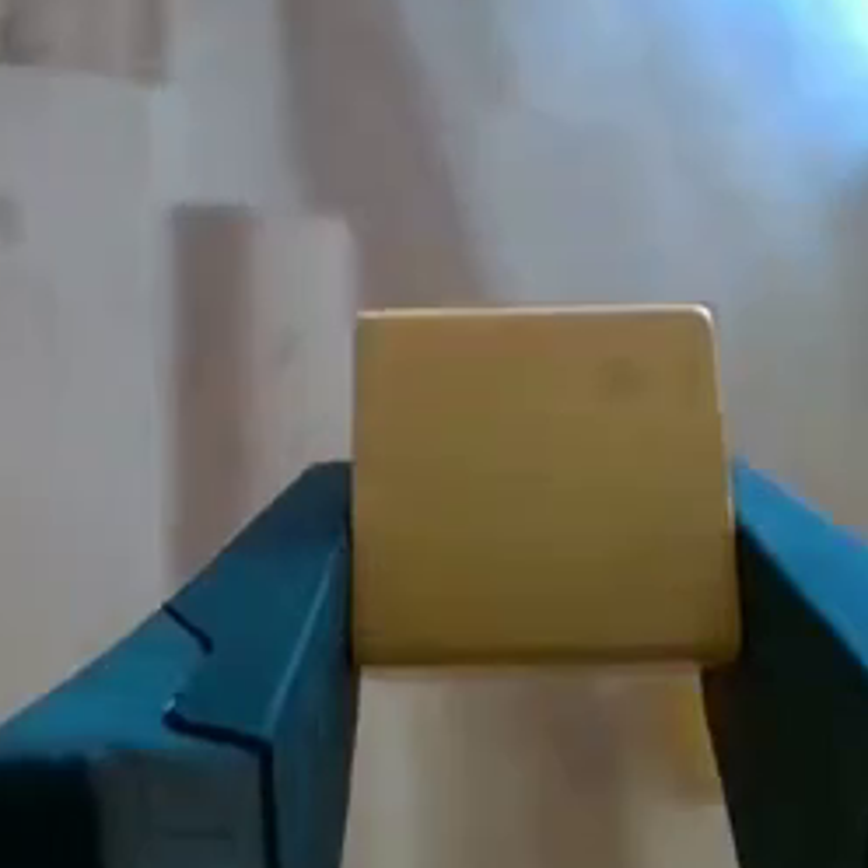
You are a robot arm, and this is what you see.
Find the distance between the small pale natural-wood cube and the camera. Give it in meters. 0.090 m
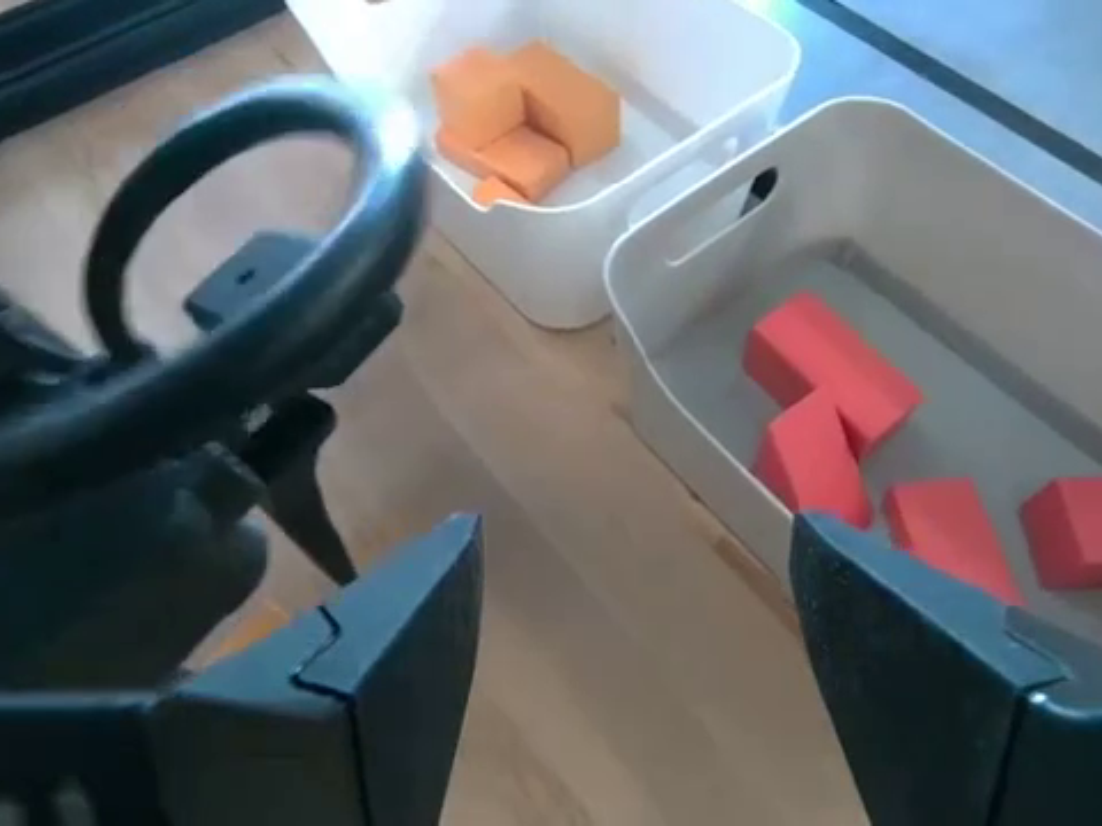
Find the distance between the orange block at (572,104) and the camera. Give it in meters. 0.352 m
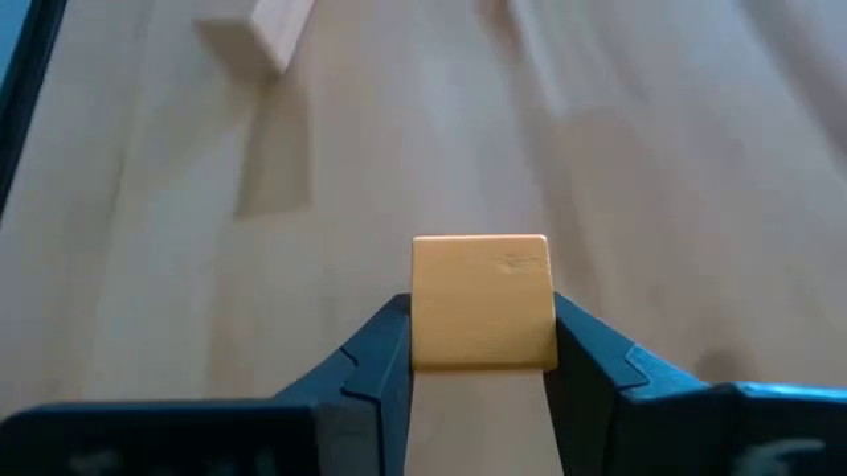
Find the distance between the small pale natural-wood cube at (483,315) and the camera. Give it in meters. 0.090 m
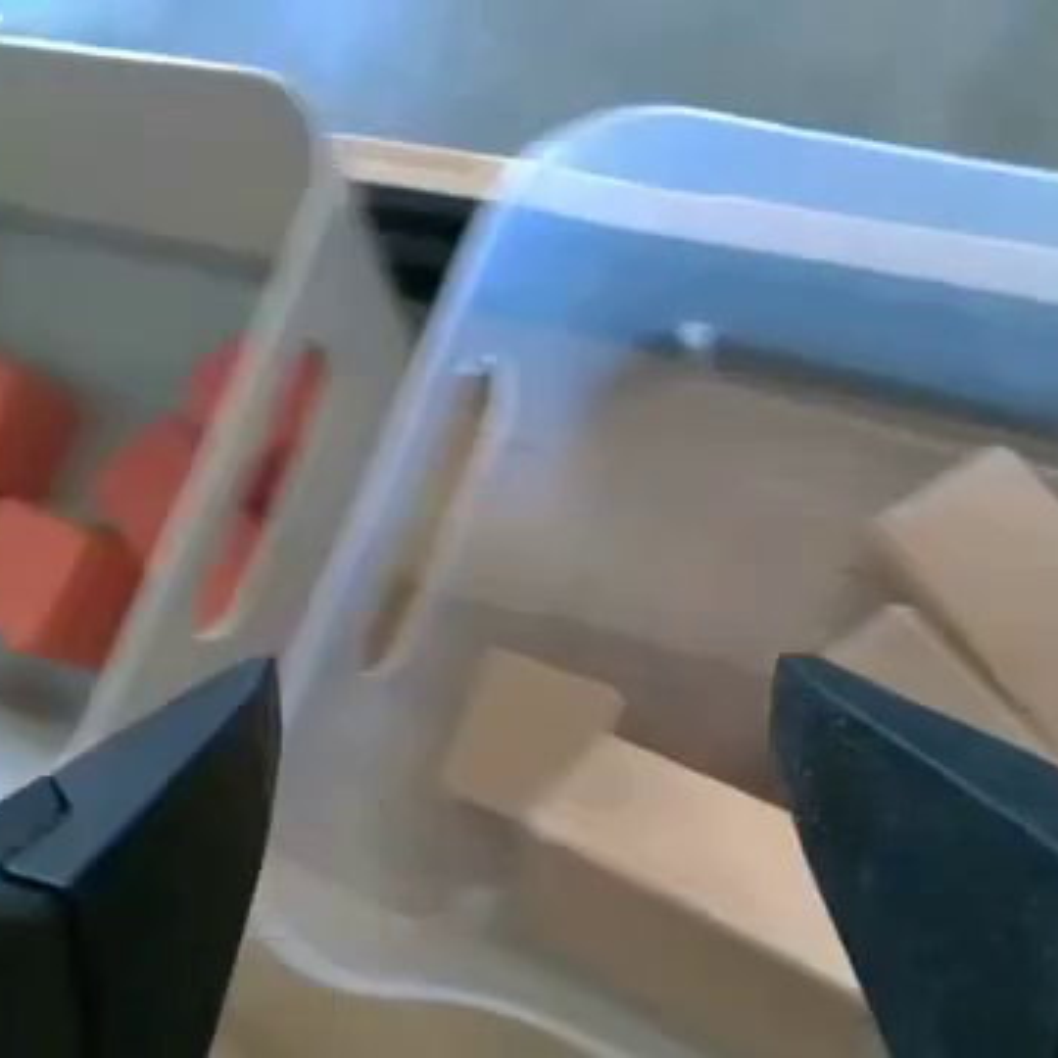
Find the distance between the orange-block bin at (45,583) and the camera. Give it in meters. 0.219 m
